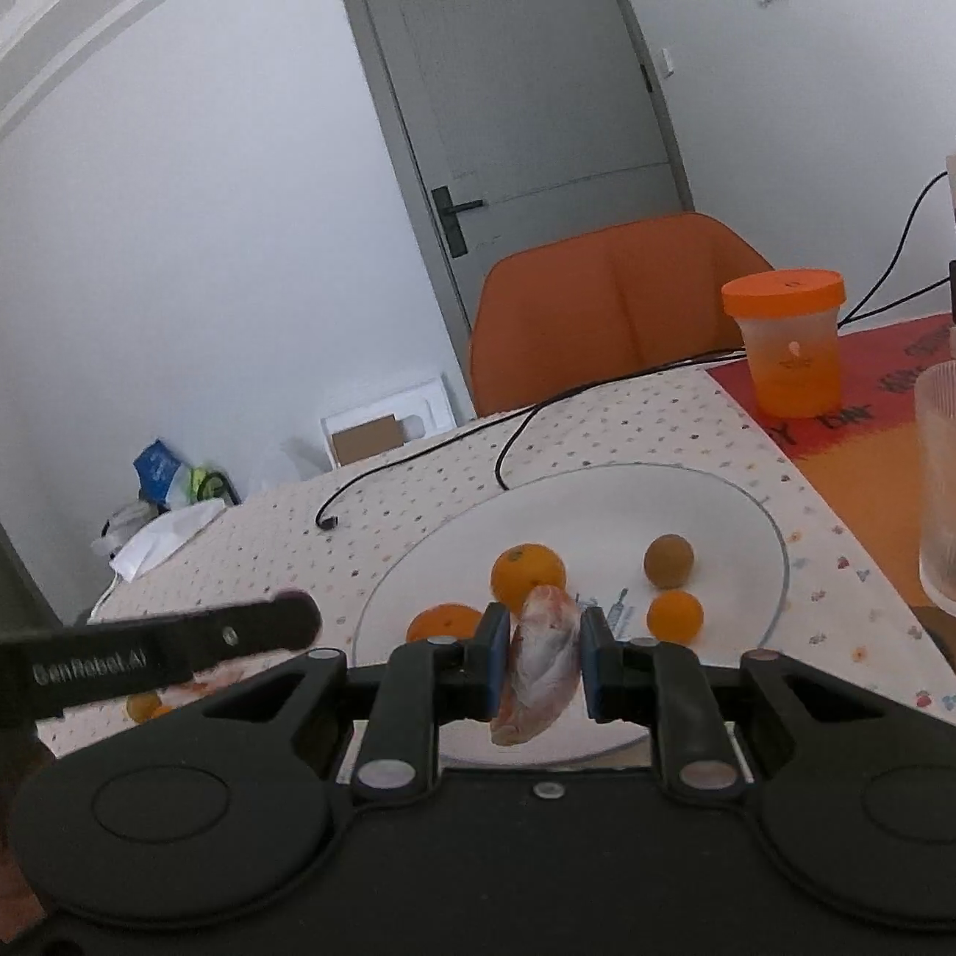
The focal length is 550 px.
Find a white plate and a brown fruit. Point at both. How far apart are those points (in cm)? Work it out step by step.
White plate: pixel (601, 515), depth ≈ 31.6 cm
Brown fruit: pixel (671, 556), depth ≈ 25.7 cm
Gap in the image plane ≈ 3.3 cm
Depth gap = 31.6 - 25.7 = 5.9 cm
Distance = sqrt(gap in the image plane^2 + depth gap^2) = sqrt(3.3^2 + 5.9^2) = 6.8 cm
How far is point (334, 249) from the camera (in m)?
1.538
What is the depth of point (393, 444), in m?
1.767
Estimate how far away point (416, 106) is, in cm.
136.1
